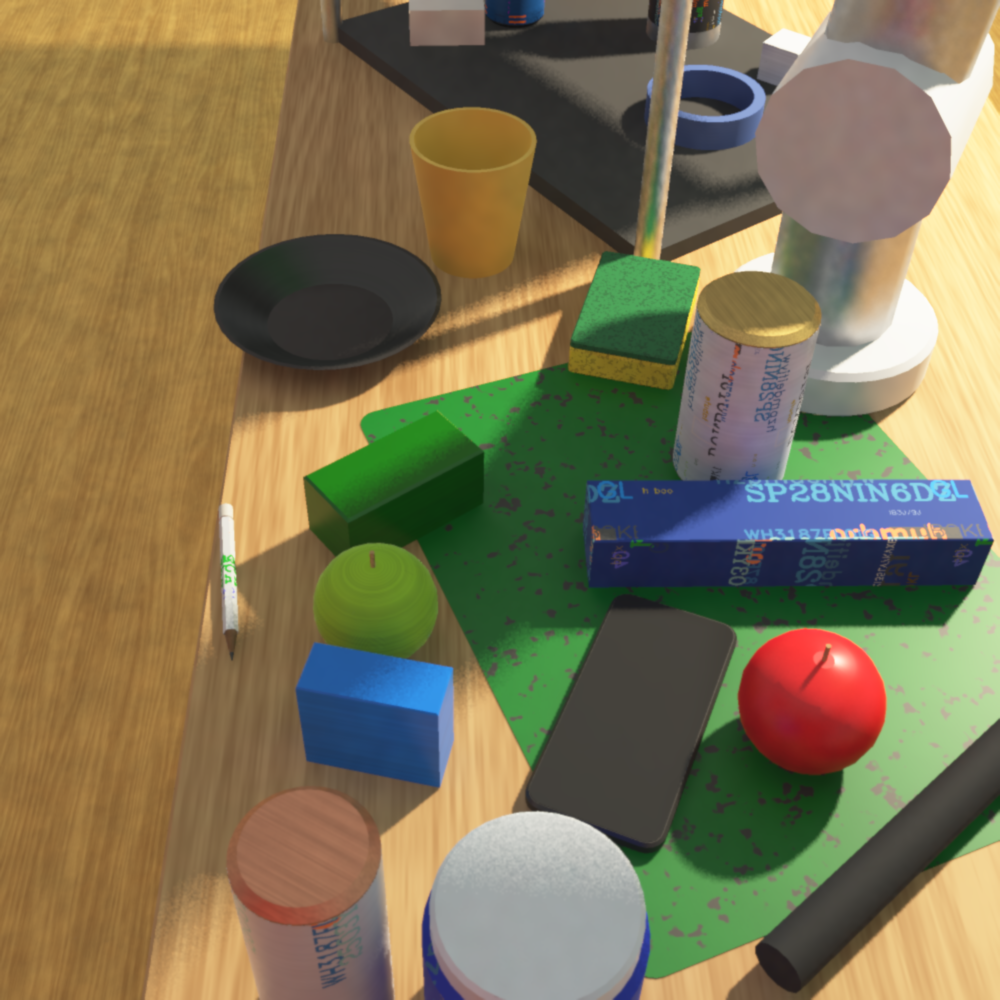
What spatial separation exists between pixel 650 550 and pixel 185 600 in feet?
3.598

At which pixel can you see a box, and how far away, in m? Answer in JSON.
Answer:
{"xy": [376, 714], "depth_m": 0.582}

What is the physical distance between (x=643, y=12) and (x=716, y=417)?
0.615 meters

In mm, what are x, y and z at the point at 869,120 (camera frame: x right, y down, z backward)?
(194, -199, -678)

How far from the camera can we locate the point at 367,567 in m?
0.635

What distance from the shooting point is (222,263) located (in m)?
2.188

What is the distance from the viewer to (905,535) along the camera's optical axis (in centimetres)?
68.5

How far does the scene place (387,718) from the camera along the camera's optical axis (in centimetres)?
58.2

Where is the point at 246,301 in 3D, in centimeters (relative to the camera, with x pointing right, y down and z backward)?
(-16.9, -13.2, -86.1)

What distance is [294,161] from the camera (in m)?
1.011

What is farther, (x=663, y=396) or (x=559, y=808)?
(x=663, y=396)

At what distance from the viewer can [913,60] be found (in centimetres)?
66.7

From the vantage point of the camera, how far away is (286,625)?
68.3cm

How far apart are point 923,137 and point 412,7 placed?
572mm

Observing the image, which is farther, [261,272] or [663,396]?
[261,272]

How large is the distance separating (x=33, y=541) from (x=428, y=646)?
120.8 centimetres

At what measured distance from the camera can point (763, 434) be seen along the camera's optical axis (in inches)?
27.99

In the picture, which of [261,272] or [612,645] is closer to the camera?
[612,645]

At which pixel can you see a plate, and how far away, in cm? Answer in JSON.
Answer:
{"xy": [327, 301], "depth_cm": 87.7}
